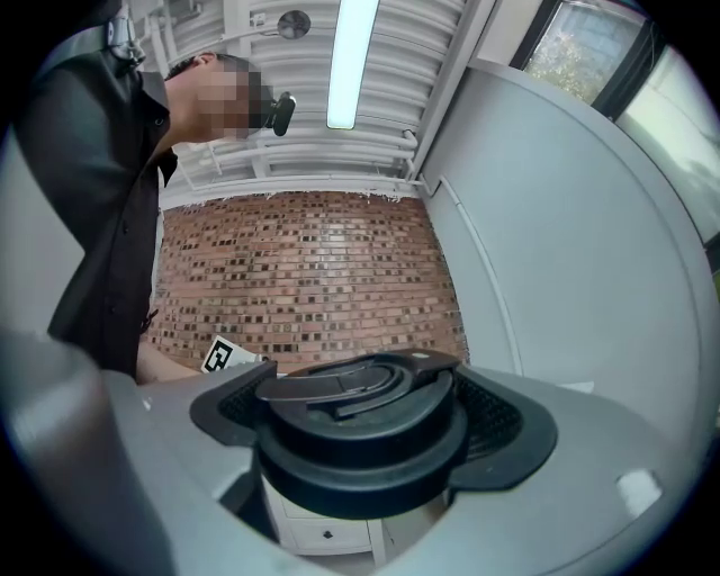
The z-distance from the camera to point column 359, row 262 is 120.8 cm.
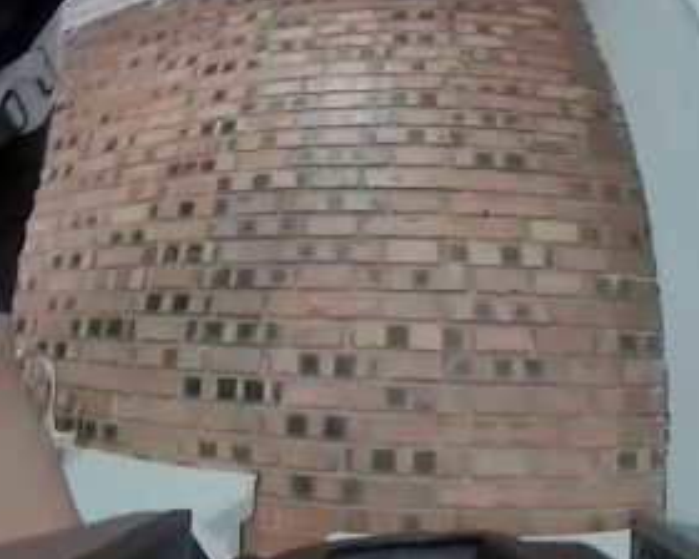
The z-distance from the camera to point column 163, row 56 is 114.2 cm.
